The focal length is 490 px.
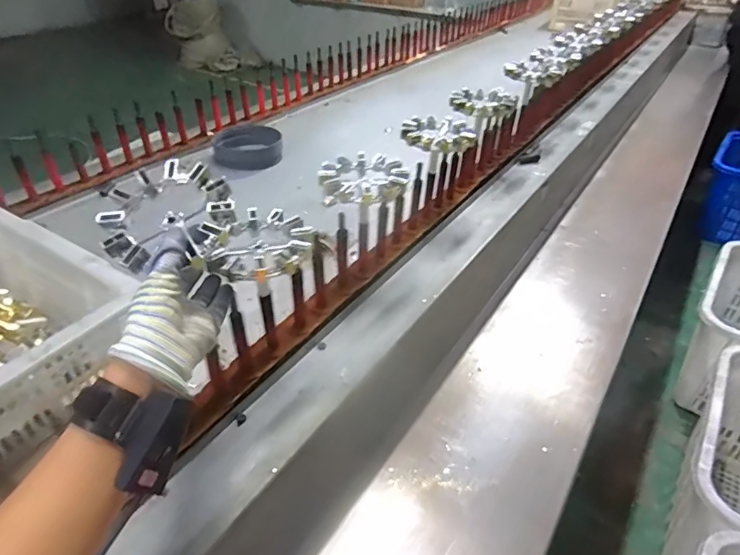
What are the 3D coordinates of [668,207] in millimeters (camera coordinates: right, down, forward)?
(812, -191, 1335)

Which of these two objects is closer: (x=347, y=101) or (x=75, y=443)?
(x=75, y=443)

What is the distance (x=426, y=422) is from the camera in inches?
31.78

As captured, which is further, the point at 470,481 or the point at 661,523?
the point at 661,523

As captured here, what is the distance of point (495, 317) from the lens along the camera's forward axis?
1.01 metres

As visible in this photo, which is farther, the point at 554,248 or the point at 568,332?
the point at 554,248

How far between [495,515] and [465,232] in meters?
0.48

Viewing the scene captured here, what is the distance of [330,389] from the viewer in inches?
25.00

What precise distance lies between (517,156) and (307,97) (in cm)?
67.5

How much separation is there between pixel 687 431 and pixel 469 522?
3.667ft

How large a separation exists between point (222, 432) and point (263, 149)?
2.469ft

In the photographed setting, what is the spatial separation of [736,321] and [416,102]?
53.20 inches

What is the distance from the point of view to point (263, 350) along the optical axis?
0.65 meters

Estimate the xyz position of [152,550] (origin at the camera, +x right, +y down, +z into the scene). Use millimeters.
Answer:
(-209, 262, 471)

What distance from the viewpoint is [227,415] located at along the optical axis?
1.924 feet

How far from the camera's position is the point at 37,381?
52.7 cm

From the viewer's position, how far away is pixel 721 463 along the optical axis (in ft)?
4.62

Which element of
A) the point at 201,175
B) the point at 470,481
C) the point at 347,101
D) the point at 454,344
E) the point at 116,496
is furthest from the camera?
the point at 347,101

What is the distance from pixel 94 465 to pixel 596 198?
1381 millimetres

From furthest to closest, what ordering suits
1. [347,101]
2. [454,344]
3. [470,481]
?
[347,101] → [454,344] → [470,481]

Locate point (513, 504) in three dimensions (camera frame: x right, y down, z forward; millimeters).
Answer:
(204, 323, 699)

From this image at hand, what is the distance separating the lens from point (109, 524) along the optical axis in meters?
0.34

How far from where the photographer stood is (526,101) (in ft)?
3.85
